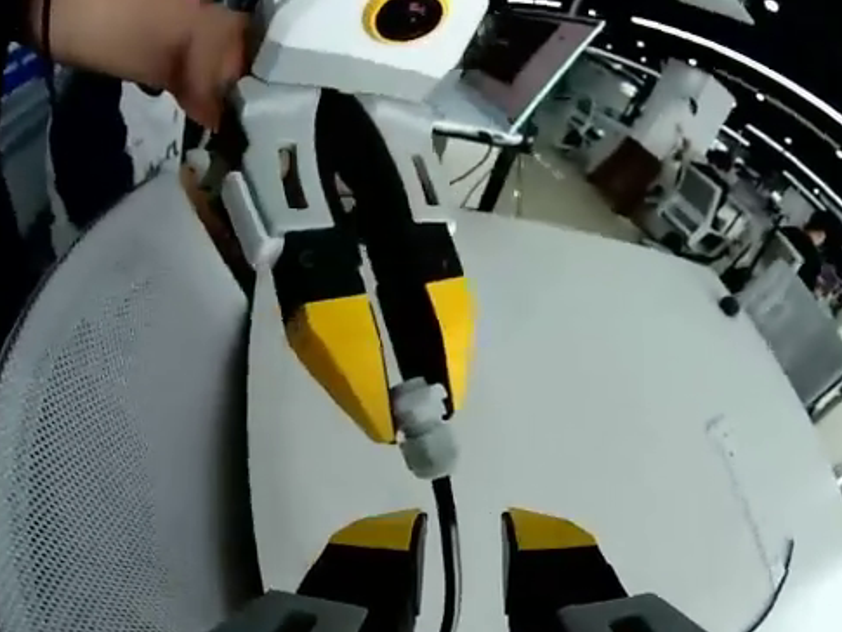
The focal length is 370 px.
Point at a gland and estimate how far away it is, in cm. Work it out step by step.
Pixel: (422, 429)
Edges: (412, 378), (435, 478)
Apparent size = sqrt((435 - 412)^2 + (478 - 378)^2) = 103 px
Actual size: about 3.4 cm
Depth = focal length * actual size / apparent size = 370 * 3.4 / 103 = 12.2 cm
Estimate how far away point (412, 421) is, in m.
0.115
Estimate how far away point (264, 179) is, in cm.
9.5
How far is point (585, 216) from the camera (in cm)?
273.0
